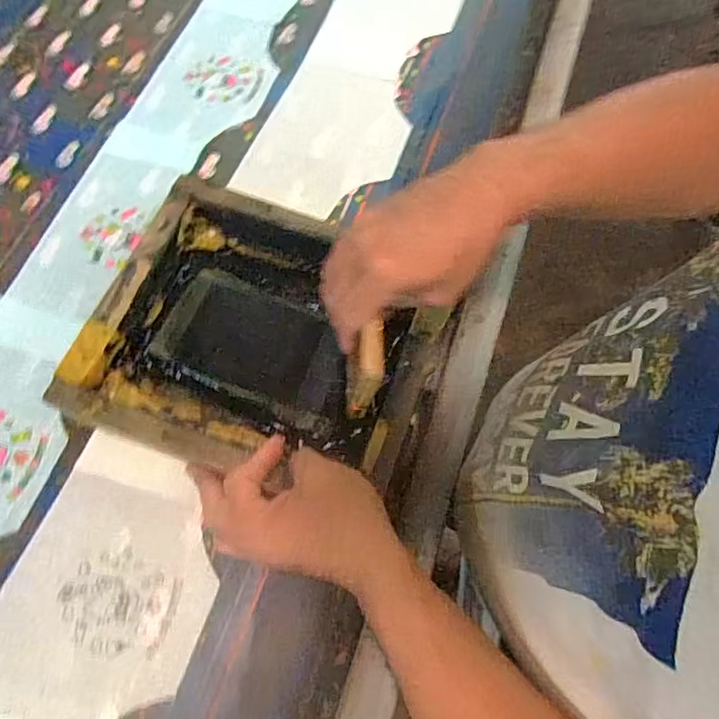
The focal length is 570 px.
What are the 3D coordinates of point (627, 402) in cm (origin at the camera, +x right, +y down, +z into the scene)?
(15.1, 2.4, 32.4)

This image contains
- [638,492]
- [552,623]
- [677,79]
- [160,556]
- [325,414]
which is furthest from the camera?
[325,414]

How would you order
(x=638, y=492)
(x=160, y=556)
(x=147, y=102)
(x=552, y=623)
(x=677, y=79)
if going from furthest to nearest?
(x=147, y=102) > (x=160, y=556) > (x=677, y=79) > (x=552, y=623) > (x=638, y=492)

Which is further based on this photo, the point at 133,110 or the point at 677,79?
the point at 133,110

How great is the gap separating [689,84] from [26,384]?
57.9cm

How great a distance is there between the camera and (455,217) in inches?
14.89

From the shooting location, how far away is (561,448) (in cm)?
35.0

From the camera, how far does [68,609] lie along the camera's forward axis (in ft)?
1.447

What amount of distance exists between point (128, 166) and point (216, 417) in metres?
0.308

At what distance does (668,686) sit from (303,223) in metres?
0.437

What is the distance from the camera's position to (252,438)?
49.6cm

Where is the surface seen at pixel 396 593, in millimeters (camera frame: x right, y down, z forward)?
(24, 150, 367)

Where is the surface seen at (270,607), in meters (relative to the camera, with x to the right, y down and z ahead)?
(-0.071, 0.198, 0.459)

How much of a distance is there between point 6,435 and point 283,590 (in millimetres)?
275

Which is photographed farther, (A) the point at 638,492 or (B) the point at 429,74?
(B) the point at 429,74

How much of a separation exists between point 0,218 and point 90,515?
340 millimetres

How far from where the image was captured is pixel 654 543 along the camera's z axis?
10.75 inches

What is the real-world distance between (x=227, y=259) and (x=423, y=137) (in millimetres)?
266

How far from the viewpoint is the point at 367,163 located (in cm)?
63.8

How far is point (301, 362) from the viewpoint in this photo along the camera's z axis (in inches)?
20.93

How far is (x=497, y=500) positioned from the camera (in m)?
0.394

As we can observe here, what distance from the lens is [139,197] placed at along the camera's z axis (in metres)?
0.604

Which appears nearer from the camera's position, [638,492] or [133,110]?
[638,492]
